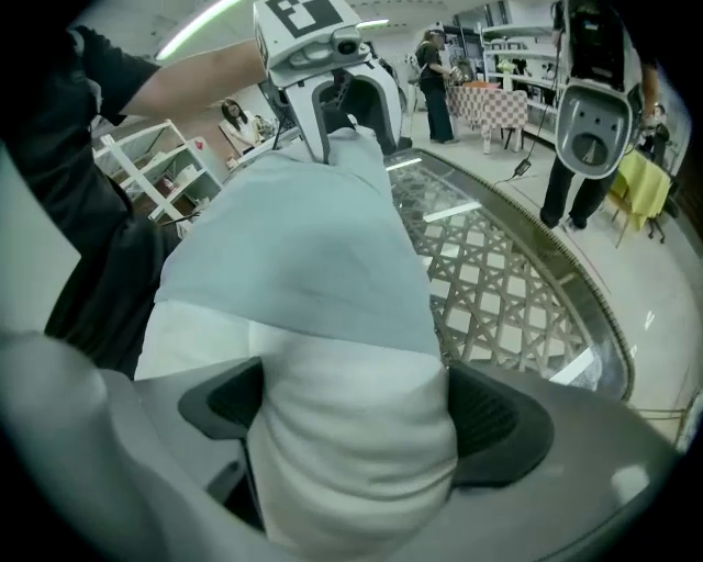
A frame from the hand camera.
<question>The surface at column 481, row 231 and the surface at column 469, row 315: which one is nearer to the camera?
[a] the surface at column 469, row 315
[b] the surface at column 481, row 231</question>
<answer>a</answer>
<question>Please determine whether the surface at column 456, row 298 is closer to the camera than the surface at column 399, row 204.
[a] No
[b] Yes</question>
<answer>b</answer>
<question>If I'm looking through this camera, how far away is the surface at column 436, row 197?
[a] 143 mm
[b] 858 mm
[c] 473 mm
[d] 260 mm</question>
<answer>d</answer>
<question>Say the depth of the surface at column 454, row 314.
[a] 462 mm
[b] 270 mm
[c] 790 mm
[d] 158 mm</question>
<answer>d</answer>
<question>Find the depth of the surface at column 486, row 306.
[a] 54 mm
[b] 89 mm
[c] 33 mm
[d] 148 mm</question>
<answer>d</answer>
